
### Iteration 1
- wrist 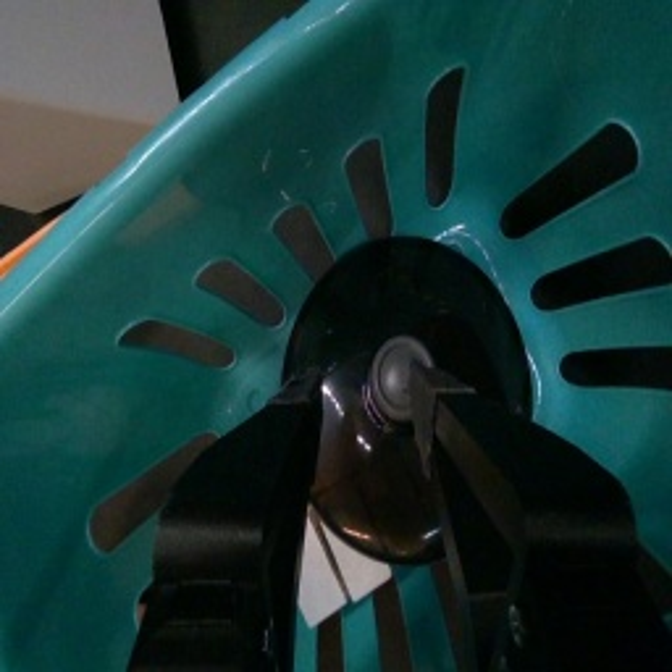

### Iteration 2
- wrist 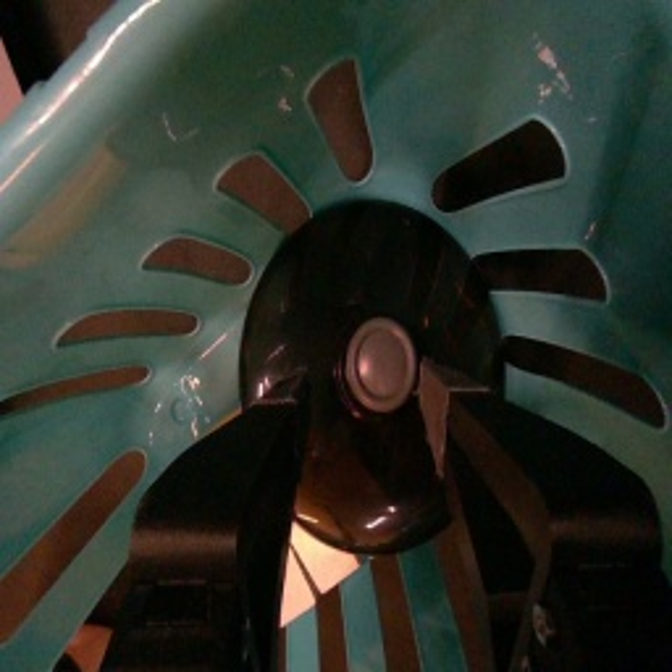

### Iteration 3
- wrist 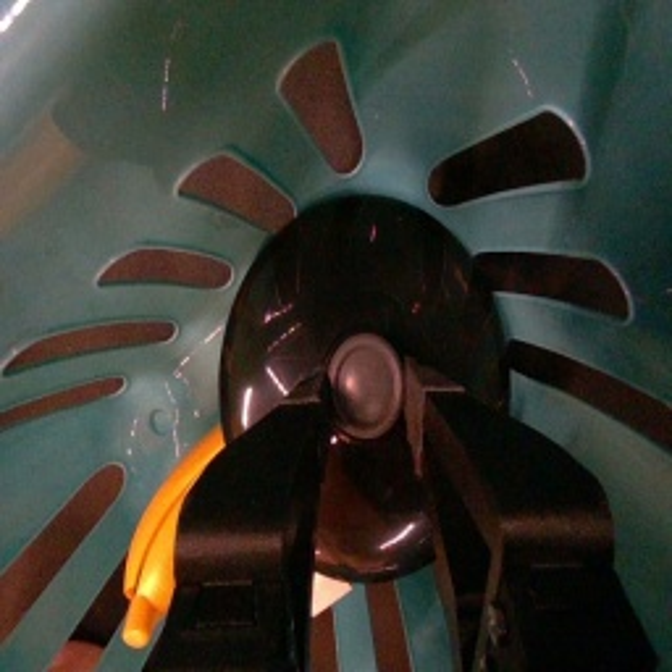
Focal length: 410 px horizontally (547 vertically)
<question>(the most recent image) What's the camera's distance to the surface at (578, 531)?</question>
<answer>70 mm.</answer>
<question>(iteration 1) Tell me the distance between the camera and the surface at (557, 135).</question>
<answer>162 mm.</answer>
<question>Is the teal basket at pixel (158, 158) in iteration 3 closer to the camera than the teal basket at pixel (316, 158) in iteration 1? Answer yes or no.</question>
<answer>Yes.</answer>
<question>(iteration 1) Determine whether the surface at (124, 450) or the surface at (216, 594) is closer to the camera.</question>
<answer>The surface at (216, 594).</answer>
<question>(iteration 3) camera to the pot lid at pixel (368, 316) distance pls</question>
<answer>154 mm.</answer>
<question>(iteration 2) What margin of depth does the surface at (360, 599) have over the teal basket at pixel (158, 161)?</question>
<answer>106 mm.</answer>
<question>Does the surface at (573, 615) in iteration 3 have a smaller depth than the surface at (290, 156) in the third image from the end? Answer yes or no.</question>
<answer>Yes.</answer>
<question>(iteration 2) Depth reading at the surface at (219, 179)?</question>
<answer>128 mm.</answer>
